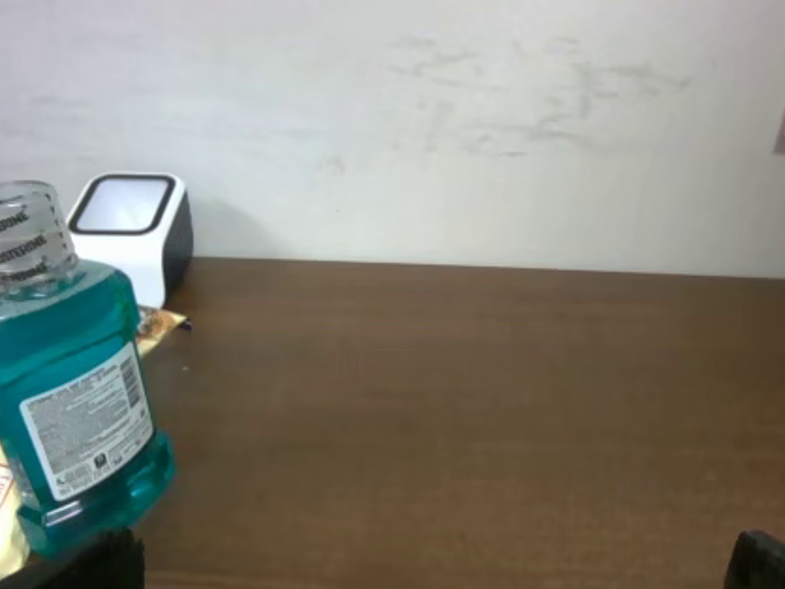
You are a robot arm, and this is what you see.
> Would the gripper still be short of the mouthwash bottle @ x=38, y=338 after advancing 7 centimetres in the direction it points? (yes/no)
yes
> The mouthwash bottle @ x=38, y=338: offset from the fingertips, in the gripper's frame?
16.1 centimetres to the left, 3.2 centimetres down, 15.1 centimetres forward
